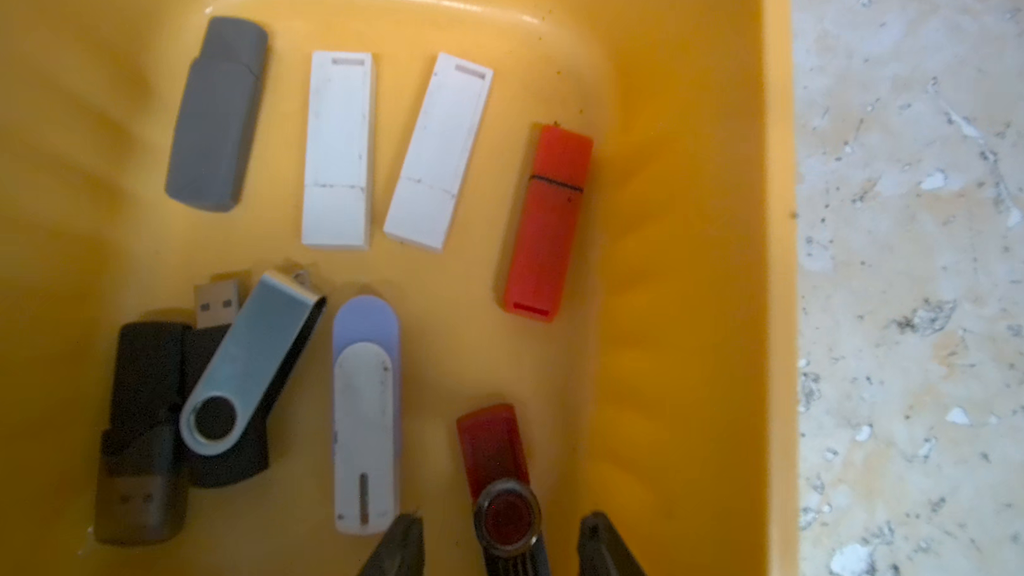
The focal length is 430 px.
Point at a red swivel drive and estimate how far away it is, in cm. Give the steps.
Pixel: (562, 151)
Opposite edges: (528, 317), (568, 131)
Apparent span = sqrt((568 - 528)**2 + (317 - 131)**2) = 190 px
True span ~ 5.6 cm
Depth = focal length * true span / apparent span = 430 * 5.6 / 190 = 12.7 cm
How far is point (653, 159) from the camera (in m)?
0.11
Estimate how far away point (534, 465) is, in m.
0.13
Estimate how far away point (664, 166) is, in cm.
10.5
